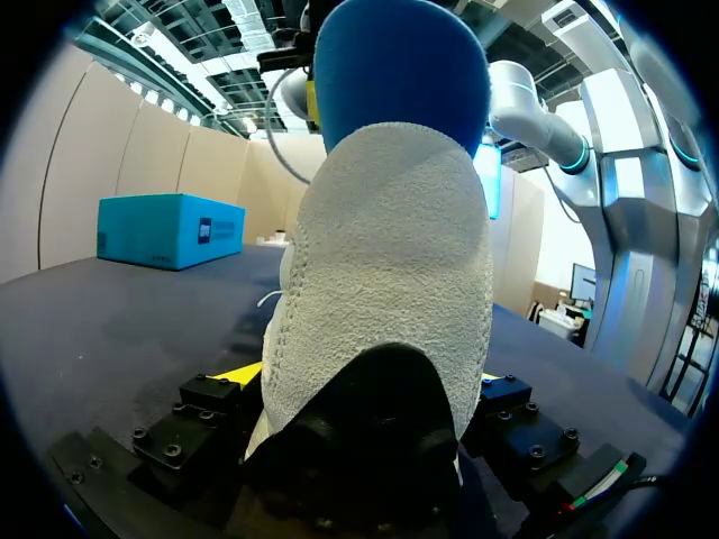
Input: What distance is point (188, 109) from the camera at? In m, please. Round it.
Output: ~3.21 m.
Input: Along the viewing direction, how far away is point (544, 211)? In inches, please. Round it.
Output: ~91 in.
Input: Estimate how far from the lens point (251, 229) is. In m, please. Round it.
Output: ~2.36 m.
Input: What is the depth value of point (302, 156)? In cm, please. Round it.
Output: ~220 cm.
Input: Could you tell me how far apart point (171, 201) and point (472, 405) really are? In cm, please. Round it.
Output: ~47 cm.
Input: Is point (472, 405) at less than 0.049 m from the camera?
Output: No.
